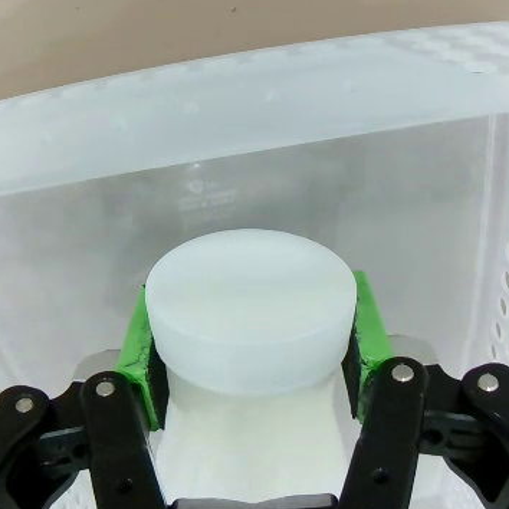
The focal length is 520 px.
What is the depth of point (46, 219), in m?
0.154
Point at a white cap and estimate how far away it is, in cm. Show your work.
Position in the image: (252, 308)
Edge pixels: (148, 312), (352, 312)
Apparent size = 352 - 148 = 204 px
True size ≈ 4.8 cm
Distance from the camera = focal length * true size / apparent size = 520 * 4.8 / 204 = 12.2 cm
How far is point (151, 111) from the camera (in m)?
0.066
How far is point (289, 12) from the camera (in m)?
0.132
